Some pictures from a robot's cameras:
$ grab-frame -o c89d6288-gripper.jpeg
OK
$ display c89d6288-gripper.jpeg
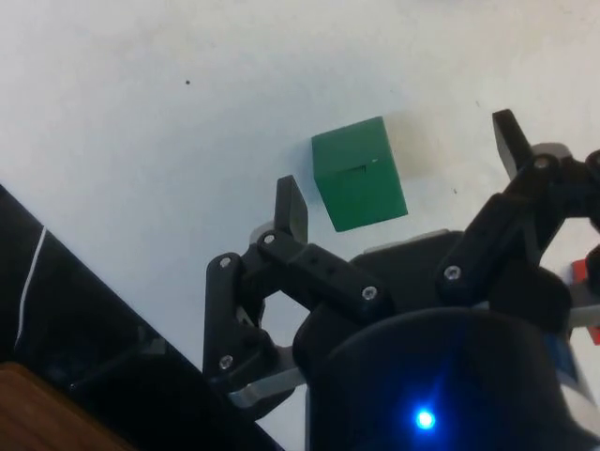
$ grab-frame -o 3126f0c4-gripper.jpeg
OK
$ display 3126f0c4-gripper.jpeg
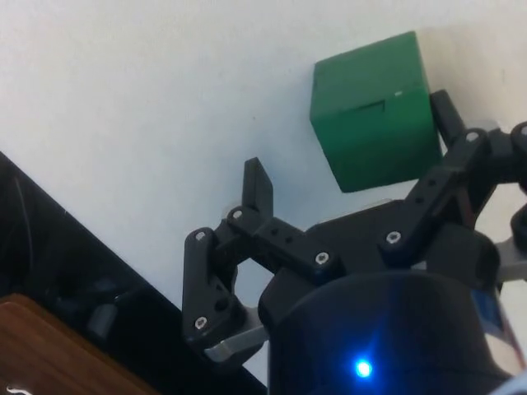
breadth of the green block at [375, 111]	1.9 inches
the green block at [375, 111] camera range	8.4 inches
